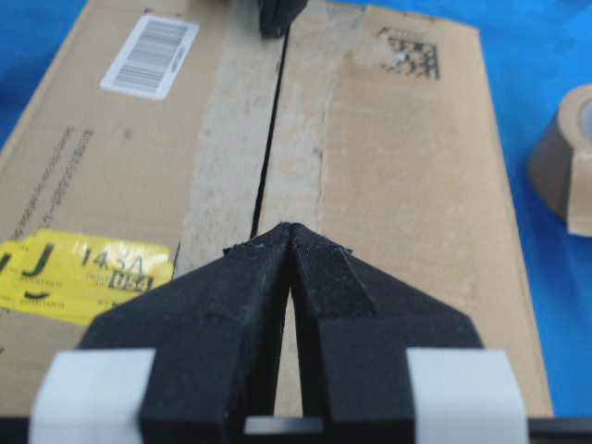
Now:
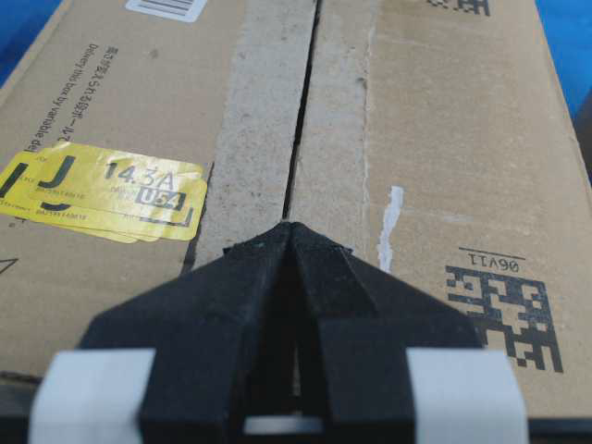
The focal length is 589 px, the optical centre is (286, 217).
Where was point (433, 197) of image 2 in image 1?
hidden
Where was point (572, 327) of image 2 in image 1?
hidden
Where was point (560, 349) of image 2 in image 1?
hidden
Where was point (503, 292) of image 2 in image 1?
hidden
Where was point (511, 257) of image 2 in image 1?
hidden
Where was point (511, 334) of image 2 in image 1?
hidden
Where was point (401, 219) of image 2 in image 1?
hidden
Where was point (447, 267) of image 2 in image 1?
hidden
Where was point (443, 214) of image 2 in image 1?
hidden
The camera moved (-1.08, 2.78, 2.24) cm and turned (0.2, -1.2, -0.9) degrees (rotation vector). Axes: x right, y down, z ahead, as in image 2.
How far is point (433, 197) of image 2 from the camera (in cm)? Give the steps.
Same point in image 1: hidden, so can't triangulate
Depth by eye: about 18.3 cm
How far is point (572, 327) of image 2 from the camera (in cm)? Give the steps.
Same point in image 1: hidden, so can't triangulate
Depth by eye: about 16.9 cm
